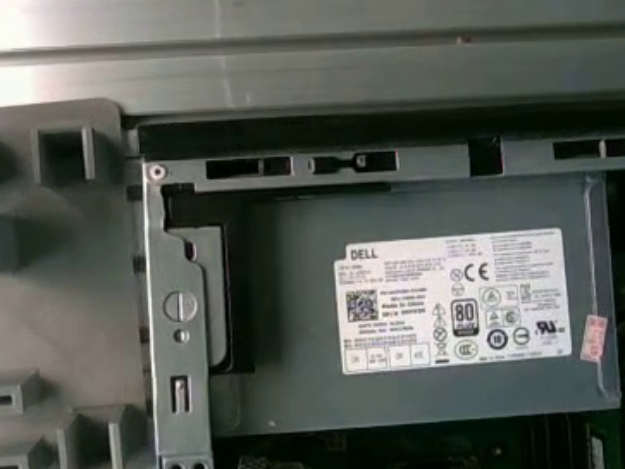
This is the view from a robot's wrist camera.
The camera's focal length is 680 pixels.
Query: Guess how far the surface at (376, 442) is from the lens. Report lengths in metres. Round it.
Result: approximately 0.37 m
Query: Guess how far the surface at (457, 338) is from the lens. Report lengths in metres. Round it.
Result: approximately 0.23 m
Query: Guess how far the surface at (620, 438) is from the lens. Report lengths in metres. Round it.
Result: approximately 0.35 m
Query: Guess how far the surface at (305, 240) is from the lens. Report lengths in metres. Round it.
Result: approximately 0.23 m
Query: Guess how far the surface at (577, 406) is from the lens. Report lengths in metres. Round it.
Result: approximately 0.24 m
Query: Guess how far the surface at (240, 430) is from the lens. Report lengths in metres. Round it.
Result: approximately 0.22 m
